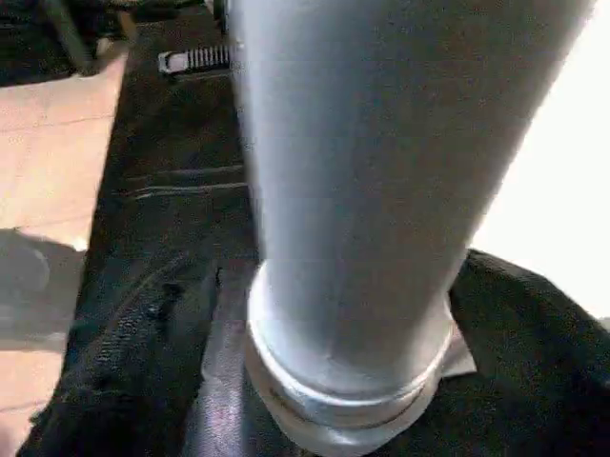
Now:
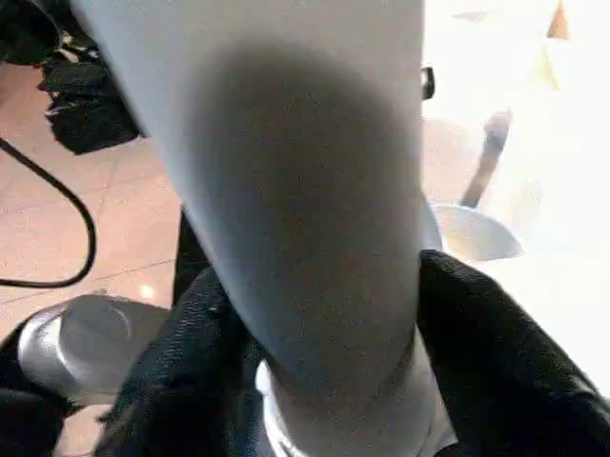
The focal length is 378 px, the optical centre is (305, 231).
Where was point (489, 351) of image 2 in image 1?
on the gripper
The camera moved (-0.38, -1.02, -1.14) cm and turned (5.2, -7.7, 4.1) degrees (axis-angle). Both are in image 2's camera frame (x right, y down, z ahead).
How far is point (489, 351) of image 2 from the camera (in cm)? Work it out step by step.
In image 1: it moves with the camera, so can't triangulate
Depth by eye: about 6.8 cm
